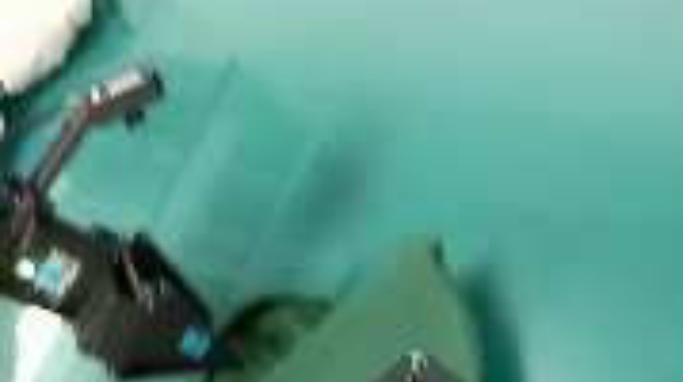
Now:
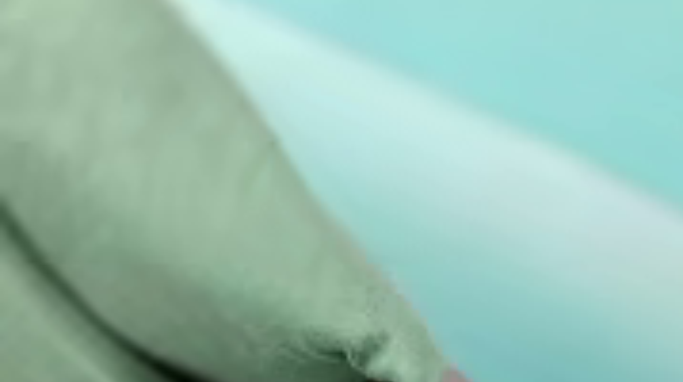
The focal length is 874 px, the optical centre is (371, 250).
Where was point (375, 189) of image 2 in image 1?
[361, 7]
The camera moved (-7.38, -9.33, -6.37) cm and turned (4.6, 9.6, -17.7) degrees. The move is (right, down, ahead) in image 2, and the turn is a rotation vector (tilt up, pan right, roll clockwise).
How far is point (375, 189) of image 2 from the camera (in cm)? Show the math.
In image 1: (361, 7)
Lens distortion: small
Corrected for the turn = (361, 7) rotated by (-4.6, -9.6, 17.7) degrees = (280, 64)
Parallax in y = 64 - 189 = -125 px
Pixels from centre = 64 - 250 = -186 px
Depth = (focal length * move down - pixels from centre * move ahead) / parallax = (874 * (-9.33) - (-186) * (-6.37)) / (-125) = (-8154.42 - 1184.82) / (-125) = -9339.24 / (-125) = 74.7 cm
